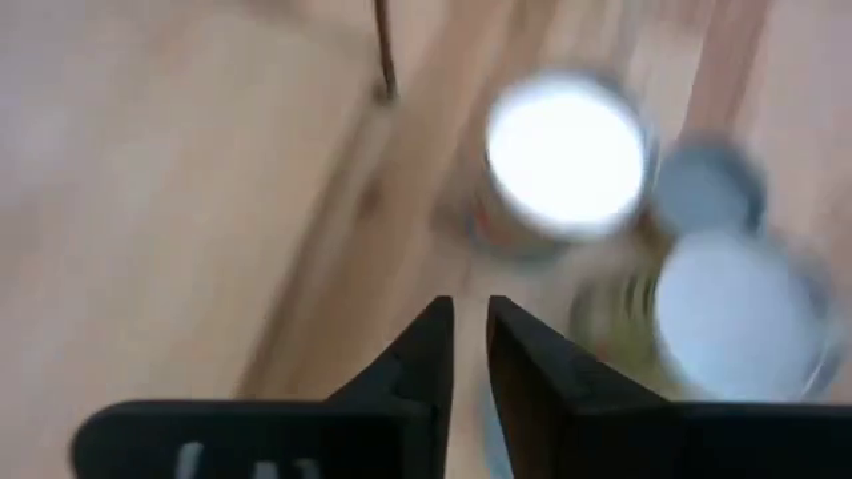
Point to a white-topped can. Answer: (566,152)
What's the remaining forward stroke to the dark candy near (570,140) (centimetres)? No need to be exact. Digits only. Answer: can't see any dark candy
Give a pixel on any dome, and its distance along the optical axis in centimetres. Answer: not in the image
